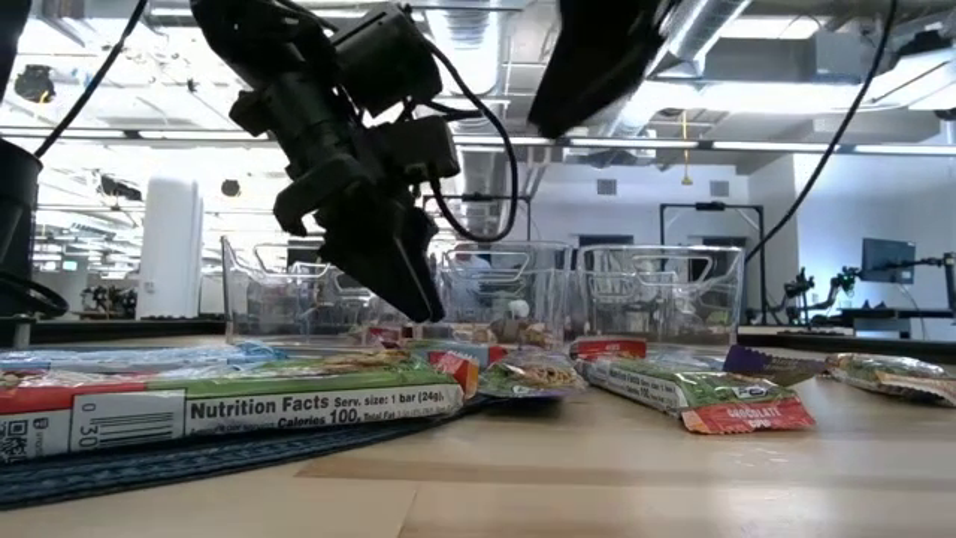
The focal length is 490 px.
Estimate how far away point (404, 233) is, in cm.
38.5
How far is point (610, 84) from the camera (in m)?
0.361
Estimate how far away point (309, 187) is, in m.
0.265
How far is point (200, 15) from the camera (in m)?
0.351
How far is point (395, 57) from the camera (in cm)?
35.0
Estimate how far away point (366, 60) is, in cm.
34.7
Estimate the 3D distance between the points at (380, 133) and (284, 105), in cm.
7.2
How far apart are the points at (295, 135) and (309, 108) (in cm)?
2.2
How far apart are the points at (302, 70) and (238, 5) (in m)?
0.060
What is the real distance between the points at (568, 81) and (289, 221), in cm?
18.6
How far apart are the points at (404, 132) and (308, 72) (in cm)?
9.1
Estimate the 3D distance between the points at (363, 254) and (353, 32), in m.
0.180
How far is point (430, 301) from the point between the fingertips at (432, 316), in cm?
2.5
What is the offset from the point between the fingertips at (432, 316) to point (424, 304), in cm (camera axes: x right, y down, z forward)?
-0.2, -1.0, -2.6
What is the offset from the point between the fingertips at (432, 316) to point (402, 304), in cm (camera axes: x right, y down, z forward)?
-1.7, -1.0, -2.6
